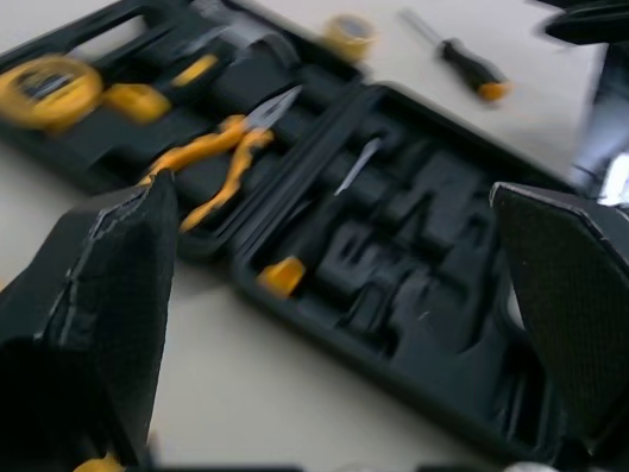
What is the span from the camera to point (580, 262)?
0.226 feet

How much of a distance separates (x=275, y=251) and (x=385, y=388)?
96 millimetres

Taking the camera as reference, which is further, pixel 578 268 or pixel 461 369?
pixel 461 369

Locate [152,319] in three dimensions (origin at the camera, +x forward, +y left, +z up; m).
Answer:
(0.077, 0.027, -0.014)

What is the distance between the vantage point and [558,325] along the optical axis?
7.6 cm

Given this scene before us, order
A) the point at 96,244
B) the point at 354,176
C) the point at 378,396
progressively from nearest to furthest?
1. the point at 96,244
2. the point at 378,396
3. the point at 354,176

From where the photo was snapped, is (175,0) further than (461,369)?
Yes

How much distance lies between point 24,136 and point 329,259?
19.0 centimetres

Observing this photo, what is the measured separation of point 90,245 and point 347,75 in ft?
1.170

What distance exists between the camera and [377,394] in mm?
245

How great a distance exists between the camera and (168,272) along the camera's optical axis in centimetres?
8.9

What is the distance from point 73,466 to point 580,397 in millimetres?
74

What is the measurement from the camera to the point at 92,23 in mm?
340

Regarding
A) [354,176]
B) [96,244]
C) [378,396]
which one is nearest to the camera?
[96,244]

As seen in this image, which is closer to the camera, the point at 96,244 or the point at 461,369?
the point at 96,244

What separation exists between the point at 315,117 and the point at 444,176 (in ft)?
0.349

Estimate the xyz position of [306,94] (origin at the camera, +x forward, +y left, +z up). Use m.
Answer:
(0.360, 0.007, 0.109)

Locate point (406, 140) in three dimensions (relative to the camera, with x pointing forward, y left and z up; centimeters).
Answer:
(36.5, -7.1, 7.4)

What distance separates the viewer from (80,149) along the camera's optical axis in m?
0.267

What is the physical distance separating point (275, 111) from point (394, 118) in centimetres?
10.0

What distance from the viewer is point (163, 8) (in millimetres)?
375

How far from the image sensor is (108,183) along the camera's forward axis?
10.29 inches

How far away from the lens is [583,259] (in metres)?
0.068
